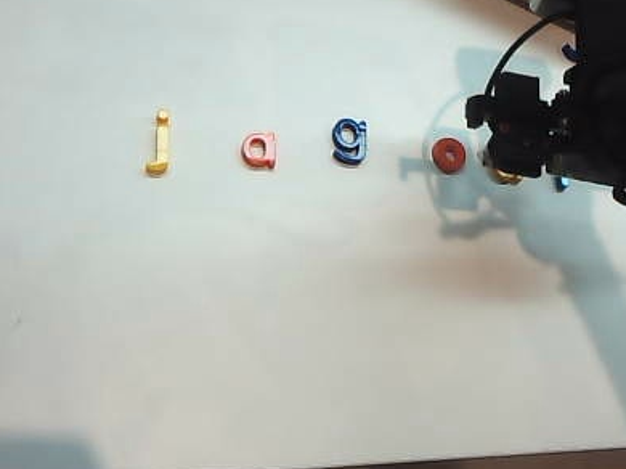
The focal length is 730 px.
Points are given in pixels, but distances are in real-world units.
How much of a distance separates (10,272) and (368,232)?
207mm

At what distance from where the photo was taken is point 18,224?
1.394 feet

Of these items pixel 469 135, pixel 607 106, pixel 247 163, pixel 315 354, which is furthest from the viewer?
pixel 469 135

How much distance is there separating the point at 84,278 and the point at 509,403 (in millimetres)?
267

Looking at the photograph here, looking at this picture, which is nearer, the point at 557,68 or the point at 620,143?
the point at 620,143

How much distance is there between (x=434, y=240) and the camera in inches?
19.07

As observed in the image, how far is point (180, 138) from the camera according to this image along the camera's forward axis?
18.35 inches

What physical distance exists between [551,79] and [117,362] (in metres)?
0.380

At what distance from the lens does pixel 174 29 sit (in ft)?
1.615

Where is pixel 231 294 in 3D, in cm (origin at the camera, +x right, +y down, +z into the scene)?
(-4.7, 3.5, 43.9)

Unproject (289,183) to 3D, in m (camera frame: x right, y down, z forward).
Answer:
(-0.015, -0.033, 0.473)

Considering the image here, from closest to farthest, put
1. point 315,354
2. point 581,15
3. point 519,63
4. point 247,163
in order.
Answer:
point 581,15 < point 315,354 < point 247,163 < point 519,63

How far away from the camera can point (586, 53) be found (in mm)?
386

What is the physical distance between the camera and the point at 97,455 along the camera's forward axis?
1.294 feet

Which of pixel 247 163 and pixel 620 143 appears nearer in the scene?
pixel 620 143

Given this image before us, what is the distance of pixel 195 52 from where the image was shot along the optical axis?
49.0 centimetres

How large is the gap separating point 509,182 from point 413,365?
158 millimetres

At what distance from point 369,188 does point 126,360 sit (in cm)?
18.5

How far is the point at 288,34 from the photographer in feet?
1.681

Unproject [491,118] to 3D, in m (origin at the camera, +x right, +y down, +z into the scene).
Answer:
(0.098, -0.064, 0.392)

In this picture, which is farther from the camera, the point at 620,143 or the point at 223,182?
the point at 223,182

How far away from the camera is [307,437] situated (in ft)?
1.381

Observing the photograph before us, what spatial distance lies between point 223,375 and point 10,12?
0.257m
